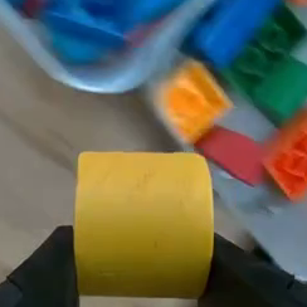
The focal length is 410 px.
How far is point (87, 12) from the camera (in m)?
0.149
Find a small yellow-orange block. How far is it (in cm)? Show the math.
Location: (194, 97)
Edges: (169, 120), (216, 80)
Size in the image = √((216 − 169)² + (120 − 80)²) = 62 px
Physical size ≈ 3.1 cm
Depth = focal length × physical size / size in the image = 410 × 3.1 / 62 = 20.5 cm
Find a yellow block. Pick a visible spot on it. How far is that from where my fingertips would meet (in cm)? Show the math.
Where the fingertips would meet: at (137, 245), depth ≈ 10.9 cm
Yellow block: at (144, 224), depth ≈ 8.7 cm
Forward = object depth − fingertip depth = 8.7 − 10.9 = -2.2 cm
Right of the fingertips ≈ -0.1 cm
Down from the fingertips ≈ -0.8 cm
Distance = √(forward² + right² + down²) = √((-2.2)² + (-0.1)² + (-0.8)²) = 2.3 cm
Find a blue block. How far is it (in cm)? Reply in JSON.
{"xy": [234, 15], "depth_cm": 19.2}
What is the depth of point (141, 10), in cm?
15.2
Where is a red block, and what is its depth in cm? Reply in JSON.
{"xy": [234, 155], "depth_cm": 22.1}
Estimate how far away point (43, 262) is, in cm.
8.3
